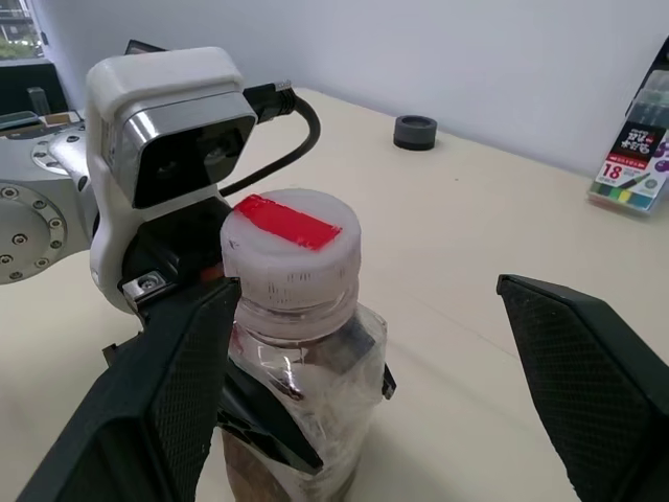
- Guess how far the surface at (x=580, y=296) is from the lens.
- The depth is 3.1 inches.
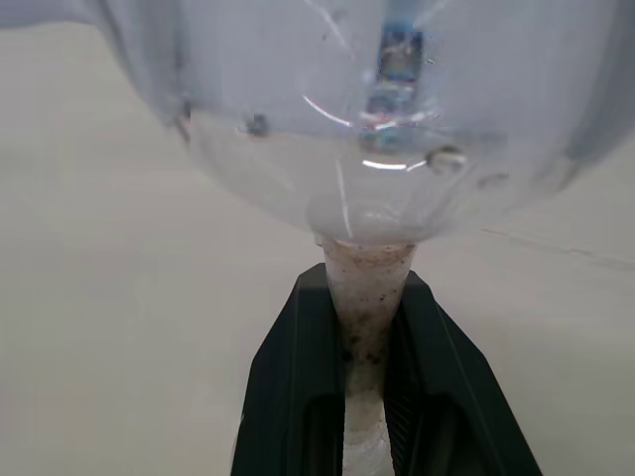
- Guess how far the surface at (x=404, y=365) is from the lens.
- The depth is 2.6 inches.
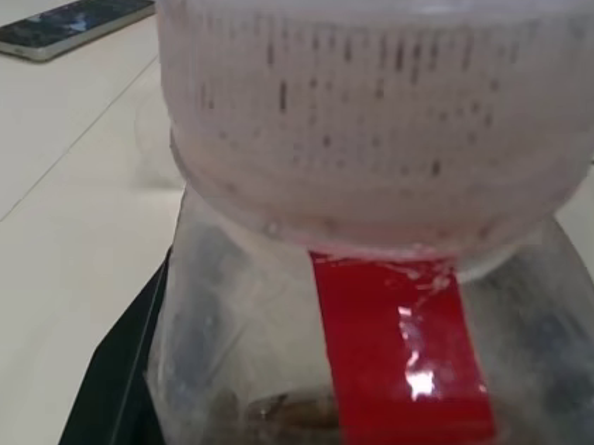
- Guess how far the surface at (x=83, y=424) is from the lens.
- The depth is 2.5 inches.
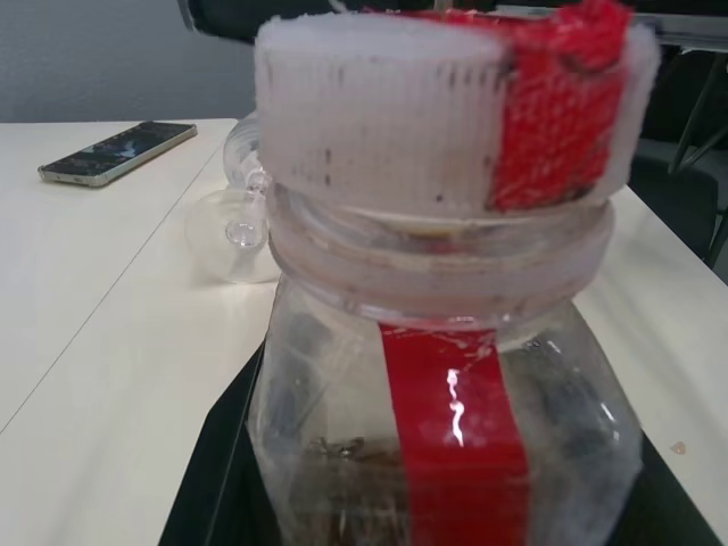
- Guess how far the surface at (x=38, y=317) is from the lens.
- The depth is 10.9 inches.
